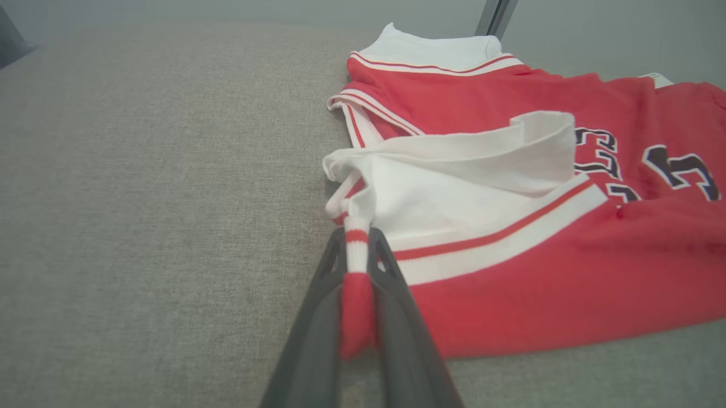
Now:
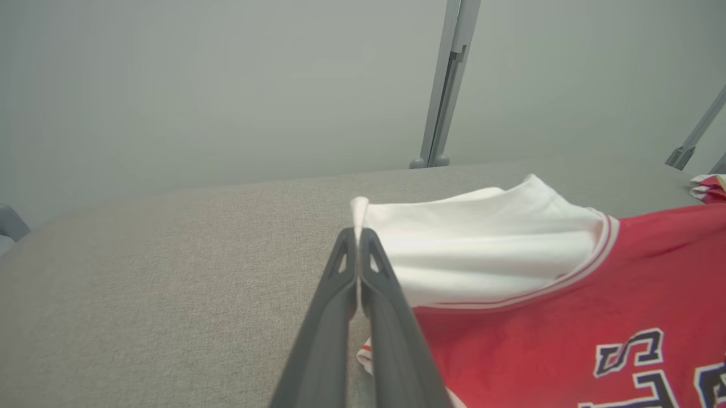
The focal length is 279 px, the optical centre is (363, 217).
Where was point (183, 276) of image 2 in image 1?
[201, 64]
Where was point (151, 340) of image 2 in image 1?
[163, 101]
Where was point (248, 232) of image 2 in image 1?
[273, 43]
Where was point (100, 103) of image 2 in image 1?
out of view
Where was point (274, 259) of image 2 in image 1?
[297, 64]
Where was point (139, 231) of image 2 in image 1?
[160, 34]
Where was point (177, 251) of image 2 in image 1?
[197, 48]
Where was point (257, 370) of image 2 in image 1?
[267, 134]
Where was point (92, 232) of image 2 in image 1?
[113, 31]
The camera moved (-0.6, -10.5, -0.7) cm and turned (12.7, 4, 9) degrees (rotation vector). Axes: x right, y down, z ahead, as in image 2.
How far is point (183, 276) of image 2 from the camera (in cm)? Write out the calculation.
Same point in image 1: (201, 64)
Lens distortion: small
With the camera's turn undone = (201, 64) rotated by (-12.7, -4, -9) degrees = (172, 158)
Parallax in y = 158 − 276 = -118 px
Pixels from centre = 158 − 217 = -59 px
Depth = (focal length × move down − pixels from centre × move ahead) ÷ parallax = (279 × (-10.5) − (-59) × (-0.7)) ÷ (-118) = (-2929.5 − 41.3) ÷ (-118) = -2970.8 ÷ (-118) = 25.2 cm
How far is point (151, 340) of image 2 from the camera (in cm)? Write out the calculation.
Same point in image 1: (163, 101)
Lens distortion: too large to triangulate
Depth by eye ≈ 19.6 cm
